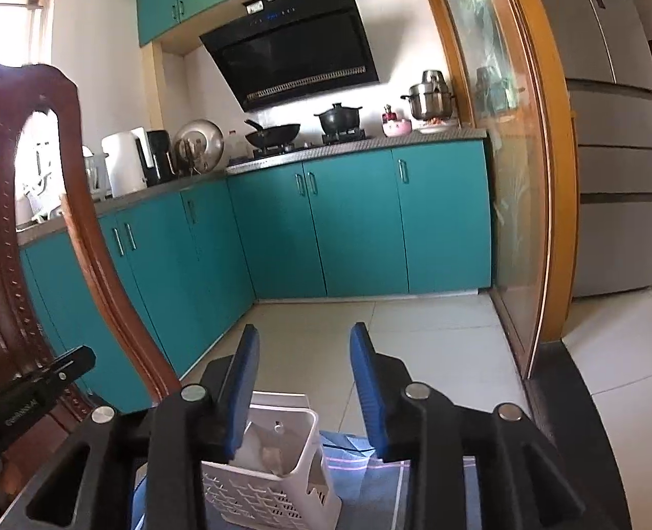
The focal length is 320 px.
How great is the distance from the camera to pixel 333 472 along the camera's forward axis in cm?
31.7

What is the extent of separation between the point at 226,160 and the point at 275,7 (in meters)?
0.909

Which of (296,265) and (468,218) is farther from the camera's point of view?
(296,265)

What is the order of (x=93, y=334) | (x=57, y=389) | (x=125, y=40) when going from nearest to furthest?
(x=57, y=389), (x=93, y=334), (x=125, y=40)

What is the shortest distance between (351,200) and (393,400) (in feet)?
4.461

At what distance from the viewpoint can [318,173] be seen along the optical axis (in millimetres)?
1382

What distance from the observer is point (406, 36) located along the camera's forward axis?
56.25 inches

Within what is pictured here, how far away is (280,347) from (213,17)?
1.860m

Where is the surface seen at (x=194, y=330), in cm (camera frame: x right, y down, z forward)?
(-54.7, 27.9, 122.5)

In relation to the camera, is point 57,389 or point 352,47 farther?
point 352,47

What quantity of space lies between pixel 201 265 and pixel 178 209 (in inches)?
10.50

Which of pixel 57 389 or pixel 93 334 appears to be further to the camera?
pixel 93 334

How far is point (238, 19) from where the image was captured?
1246mm

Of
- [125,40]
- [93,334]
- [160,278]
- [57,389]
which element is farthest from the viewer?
[125,40]

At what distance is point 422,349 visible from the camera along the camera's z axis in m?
1.154

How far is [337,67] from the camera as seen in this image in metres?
1.495

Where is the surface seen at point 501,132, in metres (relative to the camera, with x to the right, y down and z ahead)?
(0.659, -0.479, 0.962)

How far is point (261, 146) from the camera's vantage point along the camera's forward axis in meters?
1.566

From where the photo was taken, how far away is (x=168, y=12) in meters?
1.249

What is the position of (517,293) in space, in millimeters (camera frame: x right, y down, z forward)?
(699, 110, 994)

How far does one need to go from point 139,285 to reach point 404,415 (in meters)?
1.107

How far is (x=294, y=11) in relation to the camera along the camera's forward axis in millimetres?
1203

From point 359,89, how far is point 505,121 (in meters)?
0.993
